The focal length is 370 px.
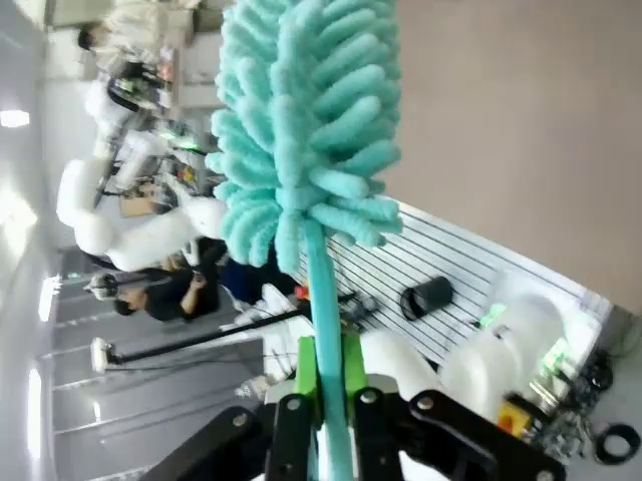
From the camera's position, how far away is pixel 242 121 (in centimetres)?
12.1

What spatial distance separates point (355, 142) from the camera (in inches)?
4.77

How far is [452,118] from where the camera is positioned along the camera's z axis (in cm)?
53.9

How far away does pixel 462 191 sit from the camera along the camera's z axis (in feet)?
1.814

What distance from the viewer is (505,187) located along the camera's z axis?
46.8cm

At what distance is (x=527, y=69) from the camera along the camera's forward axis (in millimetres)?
386

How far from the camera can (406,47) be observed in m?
0.599

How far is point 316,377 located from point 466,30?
57.0 centimetres

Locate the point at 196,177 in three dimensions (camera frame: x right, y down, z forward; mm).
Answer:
(-736, -469, 2224)

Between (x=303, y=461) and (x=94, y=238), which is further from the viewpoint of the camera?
(x=94, y=238)

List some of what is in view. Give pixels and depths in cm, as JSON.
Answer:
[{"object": "teal duster", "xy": [301, 130], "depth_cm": 11.6}]

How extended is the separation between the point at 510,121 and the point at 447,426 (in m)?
0.480

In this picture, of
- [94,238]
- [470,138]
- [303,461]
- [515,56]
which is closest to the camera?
[303,461]

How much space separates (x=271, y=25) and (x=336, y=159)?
2.33 inches

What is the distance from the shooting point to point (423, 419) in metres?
0.092

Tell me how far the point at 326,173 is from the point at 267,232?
3.2cm

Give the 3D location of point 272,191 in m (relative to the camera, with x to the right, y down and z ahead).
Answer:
(-0.014, -0.022, 0.131)
